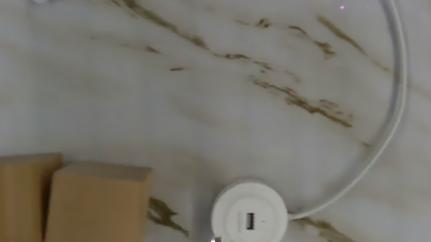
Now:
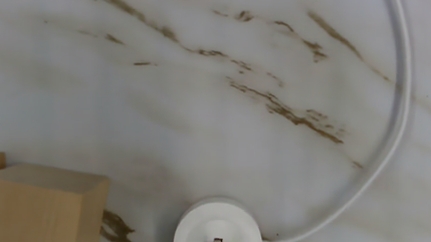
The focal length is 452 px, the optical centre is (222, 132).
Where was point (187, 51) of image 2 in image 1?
[215, 56]
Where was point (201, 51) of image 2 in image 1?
[227, 55]
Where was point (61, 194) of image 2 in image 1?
[125, 183]
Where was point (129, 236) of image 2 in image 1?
[172, 218]
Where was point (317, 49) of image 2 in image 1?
[327, 48]
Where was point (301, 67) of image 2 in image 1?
[313, 64]
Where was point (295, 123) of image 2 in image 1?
[311, 112]
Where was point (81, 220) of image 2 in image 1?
[142, 204]
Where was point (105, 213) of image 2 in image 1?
[151, 199]
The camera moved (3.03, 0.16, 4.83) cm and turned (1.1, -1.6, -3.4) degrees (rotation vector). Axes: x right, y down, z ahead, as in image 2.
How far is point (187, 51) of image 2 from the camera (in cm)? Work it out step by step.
Same point in image 1: (215, 56)
Lens distortion: small
With the camera's turn undone = (215, 56) rotated by (-1.1, 1.6, 3.4) degrees = (232, 65)
Shift in x = 232 − 187 = 45 px
Pixels from centre = 232 − 222 = 10 px
Depth = (focal length × move right − pixels from centre × move ahead) / shift = (452 × 3.03 − 10 × 4.83) / 45 = (1369.56 − 48.3) / 45 = 1321.26 / 45 = 29.4 cm
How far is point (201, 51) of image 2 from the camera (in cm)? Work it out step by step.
Same point in image 1: (227, 55)
Lens distortion: small
With the camera's turn undone = (227, 55) rotated by (-1.1, 1.6, 3.4) degrees = (244, 65)
Shift in x = 244 − 201 = 43 px
Pixels from centre = 244 − 222 = 22 px
Depth = (focal length × move right − pixels from centre × move ahead) / shift = (452 × 3.03 − 22 × 4.83) / 43 = (1369.56 − 106.26) / 43 = 1263.3 / 43 = 29.4 cm
